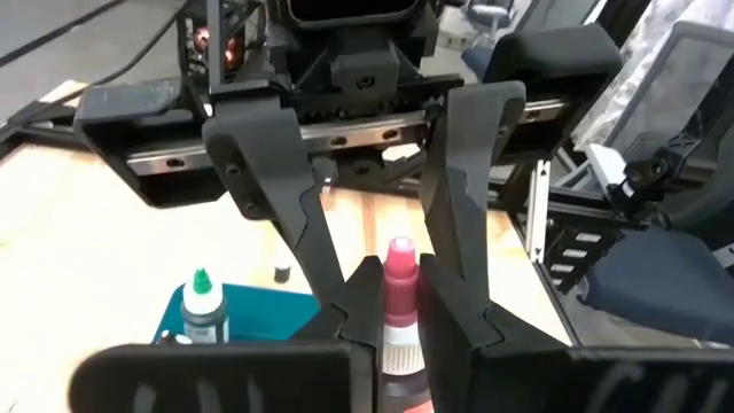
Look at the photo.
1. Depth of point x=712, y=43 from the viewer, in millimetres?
1090 millimetres
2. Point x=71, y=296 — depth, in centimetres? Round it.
36 centimetres
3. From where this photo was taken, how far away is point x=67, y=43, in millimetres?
2451 millimetres
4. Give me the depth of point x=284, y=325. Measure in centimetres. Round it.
36 centimetres
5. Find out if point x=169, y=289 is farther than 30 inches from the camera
no
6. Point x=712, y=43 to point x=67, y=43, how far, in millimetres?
3379 millimetres
